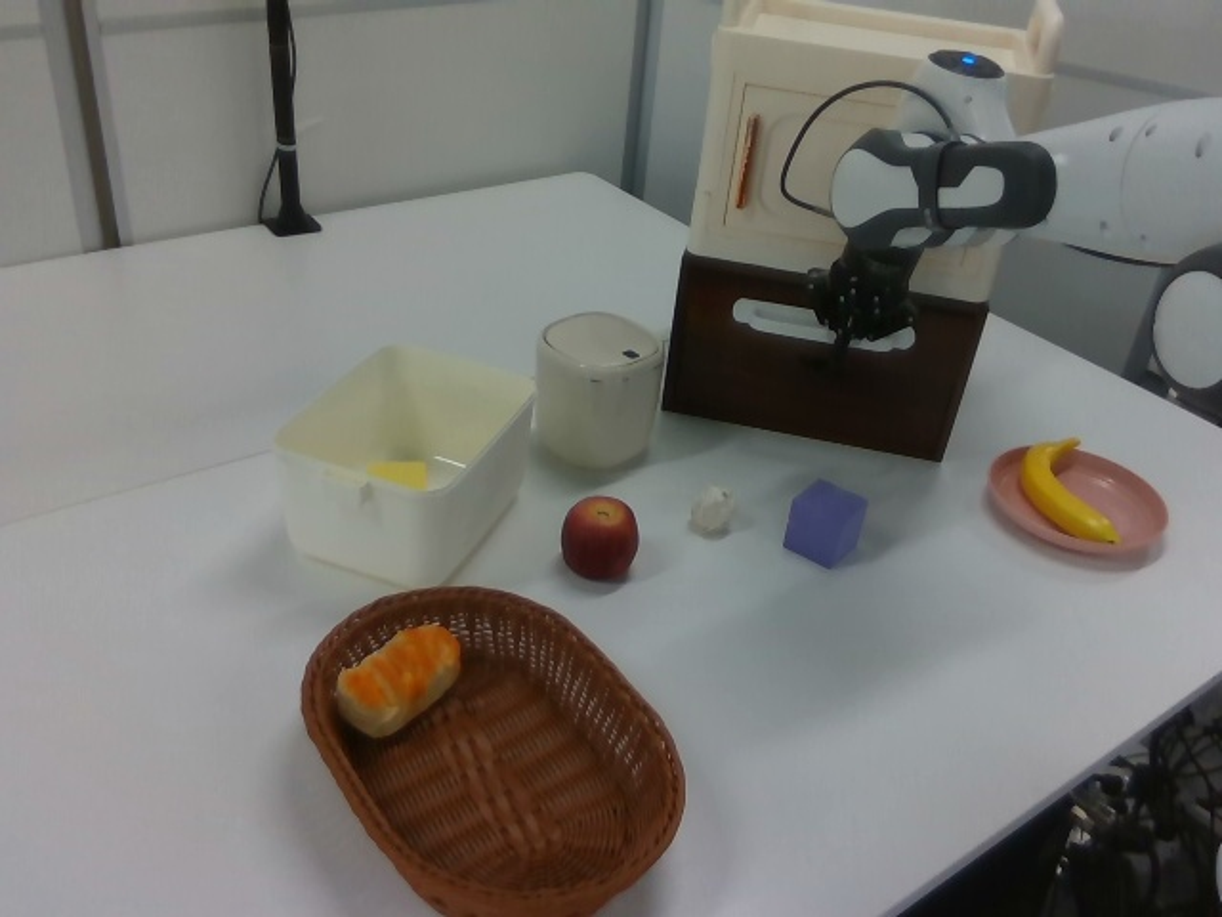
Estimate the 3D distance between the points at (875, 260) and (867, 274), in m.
0.018
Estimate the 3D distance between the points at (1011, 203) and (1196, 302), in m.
0.210
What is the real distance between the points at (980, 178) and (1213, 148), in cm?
17.8
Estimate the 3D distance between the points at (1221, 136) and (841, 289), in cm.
53.0
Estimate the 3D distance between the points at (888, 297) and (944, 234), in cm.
21.3
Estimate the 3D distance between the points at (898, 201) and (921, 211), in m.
0.028
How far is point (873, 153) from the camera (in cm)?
97.6
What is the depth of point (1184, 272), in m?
0.686
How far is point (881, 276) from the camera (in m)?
1.174
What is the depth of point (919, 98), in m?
1.046
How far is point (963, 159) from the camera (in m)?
0.884
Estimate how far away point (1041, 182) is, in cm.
82.3
